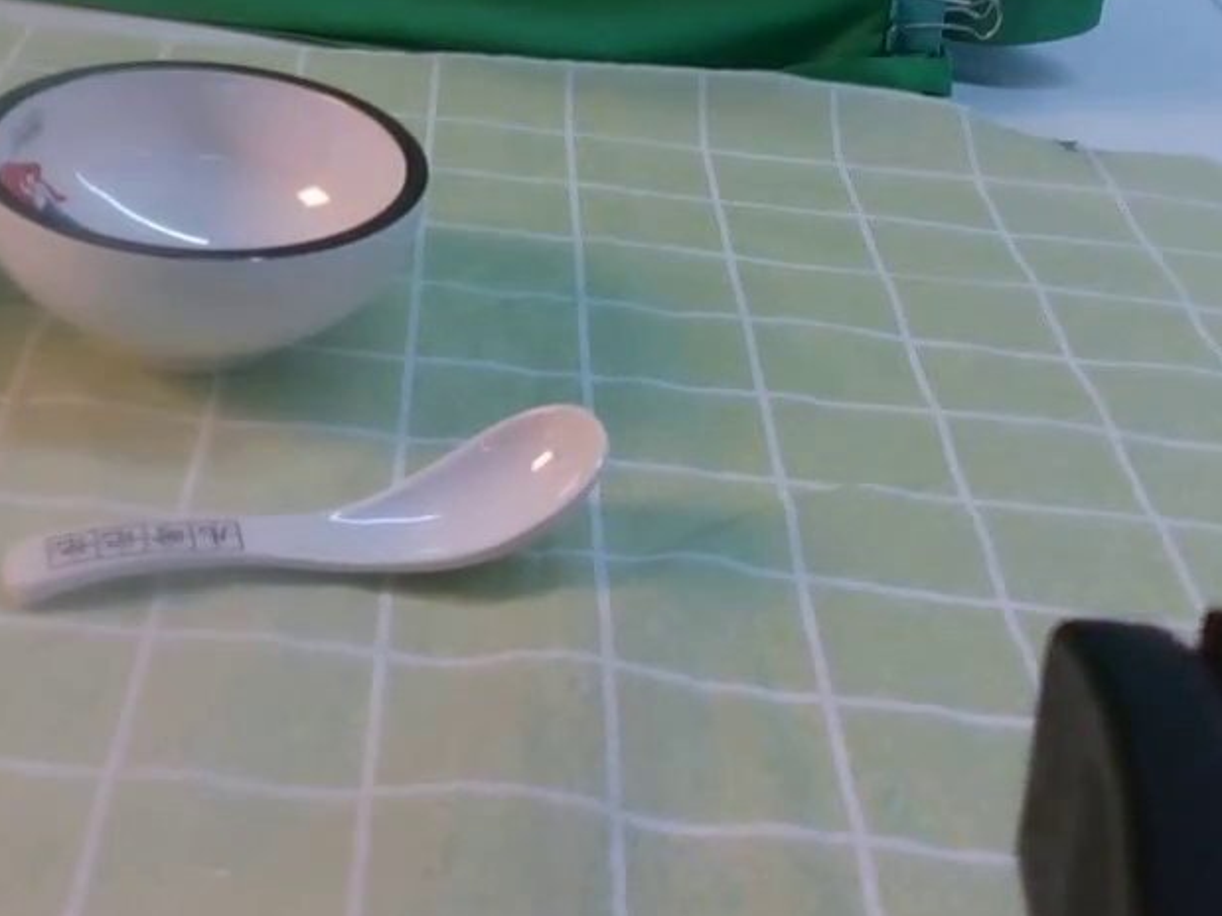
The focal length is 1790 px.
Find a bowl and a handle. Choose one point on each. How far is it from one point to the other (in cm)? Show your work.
Bowl: at (196, 190), depth ≈ 45.5 cm
Handle: at (56, 565), depth ≈ 34.5 cm
Gap in the image plane ≈ 7.8 cm
Depth gap = 45.5 − 34.5 = 11.0 cm
Distance = √(gap in the image plane² + depth gap²) = √(7.8² + 11.0²) = 13.5 cm
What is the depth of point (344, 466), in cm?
39.3
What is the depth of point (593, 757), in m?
0.325
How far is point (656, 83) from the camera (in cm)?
60.9
